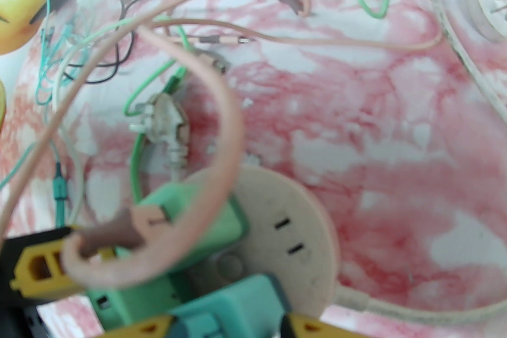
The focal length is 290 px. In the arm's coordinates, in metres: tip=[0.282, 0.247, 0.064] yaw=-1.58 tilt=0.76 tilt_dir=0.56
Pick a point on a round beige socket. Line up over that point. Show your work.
Round beige socket: at (292, 243)
Where the gripper would land: (238, 333)
Error right in the image ≈ 0.009 m
Error up in the image ≈ 0.030 m
Image right, in the arm's axes = (cos(yaw), sin(yaw)) = (cos(-1.58), sin(-1.58)) = (-0.009, -1.000)
Image up, in the arm's axes = (-sin(yaw), cos(yaw)) = (1.000, -0.009)
Move = error right × image right + error up × image up = 0.009 × (-0.009, -1.000) + 0.030 × (1.000, -0.009) = (0.030, -0.009) m
Goal = tip + move = (0.282, 0.247) + (0.030, -0.009) = (0.312, 0.238) m
Distance to move = √(0.030² + (-0.009)²) = 0.031 m
Lined up to begin with (within 0.02 m)? 0.031 ≥ 0.02, so no
